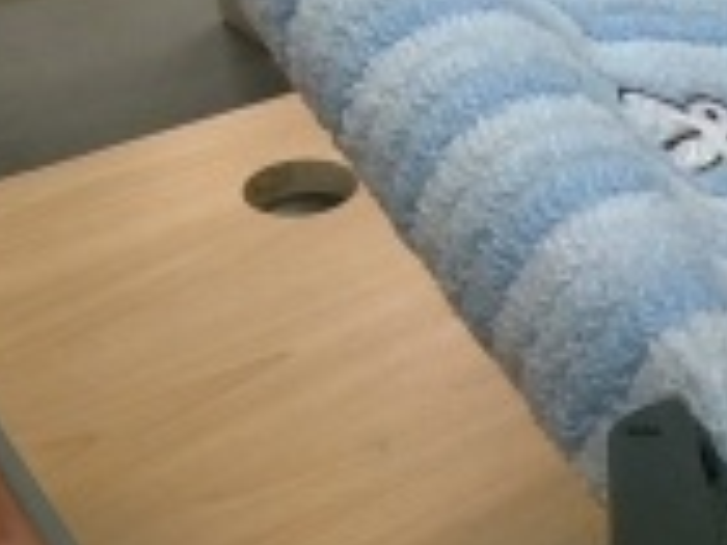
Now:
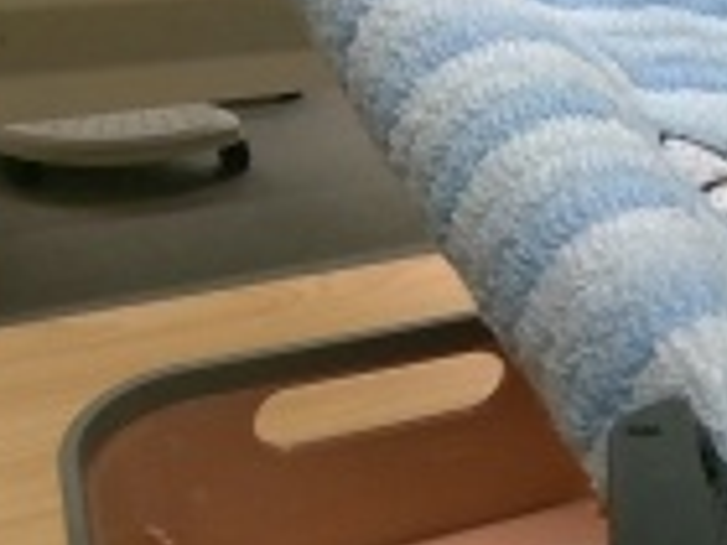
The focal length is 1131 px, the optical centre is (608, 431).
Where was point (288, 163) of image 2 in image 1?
out of view
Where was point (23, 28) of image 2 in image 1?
out of view
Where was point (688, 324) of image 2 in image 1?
moved
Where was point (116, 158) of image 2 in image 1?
out of view
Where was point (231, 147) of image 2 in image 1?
out of view
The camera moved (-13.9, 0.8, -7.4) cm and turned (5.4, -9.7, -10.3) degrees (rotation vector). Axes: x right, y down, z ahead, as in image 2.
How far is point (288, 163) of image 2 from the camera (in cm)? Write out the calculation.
In image 1: out of view, so can't triangulate
Depth by eye ≈ 196.3 cm
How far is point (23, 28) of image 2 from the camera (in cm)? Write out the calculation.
In image 1: out of view, so can't triangulate
Depth by eye ≈ 127.0 cm
